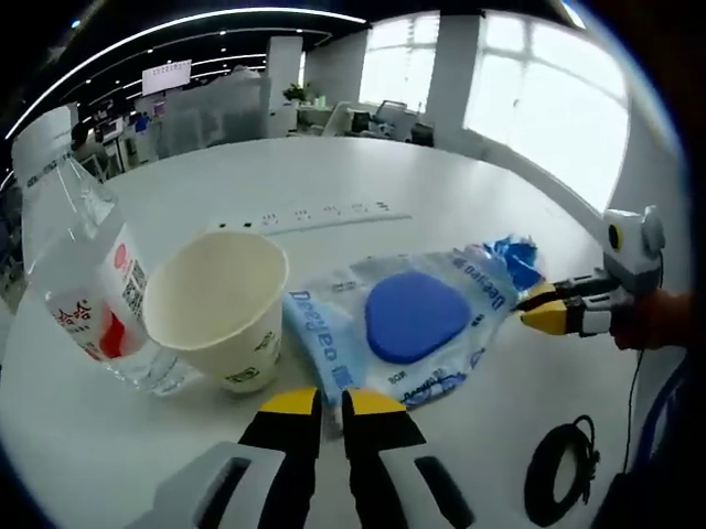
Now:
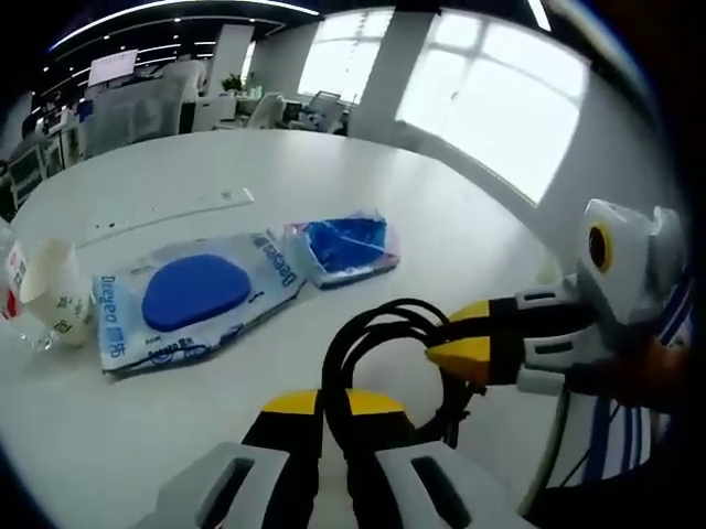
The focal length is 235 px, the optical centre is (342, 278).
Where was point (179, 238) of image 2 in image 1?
[360, 250]
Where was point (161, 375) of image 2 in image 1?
hidden
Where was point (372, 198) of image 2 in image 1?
[507, 219]
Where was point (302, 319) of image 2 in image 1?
[515, 337]
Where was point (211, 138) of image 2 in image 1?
[316, 143]
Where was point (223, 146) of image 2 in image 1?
[338, 151]
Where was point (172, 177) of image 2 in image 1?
[301, 179]
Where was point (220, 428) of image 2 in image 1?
[477, 454]
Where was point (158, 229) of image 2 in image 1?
[322, 237]
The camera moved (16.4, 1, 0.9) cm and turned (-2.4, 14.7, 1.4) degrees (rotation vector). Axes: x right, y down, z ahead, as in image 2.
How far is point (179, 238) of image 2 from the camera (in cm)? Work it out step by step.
Match in image 1: (360, 250)
Lens distortion: too large to triangulate
Depth by eye ≈ 24.5 cm
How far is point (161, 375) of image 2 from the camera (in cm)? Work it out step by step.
Match in image 1: hidden, so can't triangulate
Depth by eye ≈ 14.1 cm
